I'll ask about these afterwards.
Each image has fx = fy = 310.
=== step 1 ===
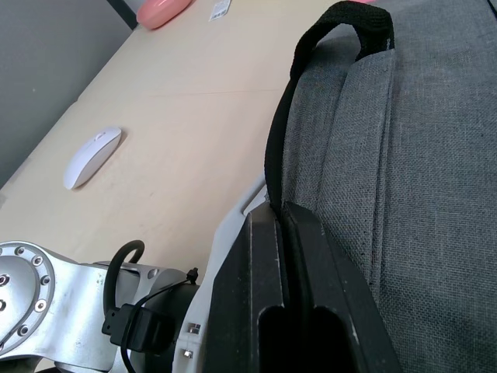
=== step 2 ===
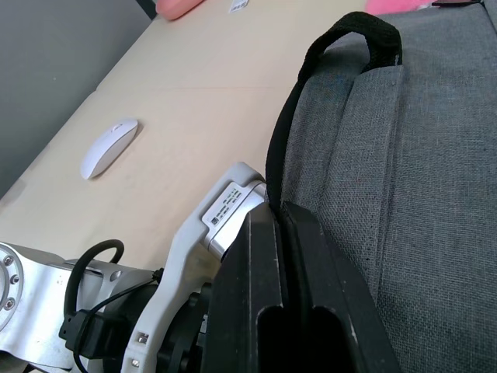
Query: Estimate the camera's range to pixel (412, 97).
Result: 12.7 cm
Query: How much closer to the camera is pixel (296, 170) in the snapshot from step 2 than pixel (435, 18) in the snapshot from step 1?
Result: 2.8 cm
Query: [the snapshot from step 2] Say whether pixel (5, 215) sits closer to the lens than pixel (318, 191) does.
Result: no
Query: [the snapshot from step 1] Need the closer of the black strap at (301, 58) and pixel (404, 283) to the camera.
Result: pixel (404, 283)
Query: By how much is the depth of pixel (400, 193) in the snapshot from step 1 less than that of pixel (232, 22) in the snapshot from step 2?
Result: 41.3 cm
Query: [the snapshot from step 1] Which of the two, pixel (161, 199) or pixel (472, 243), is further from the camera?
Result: pixel (161, 199)
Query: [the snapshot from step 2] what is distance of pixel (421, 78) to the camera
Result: 13.6 cm
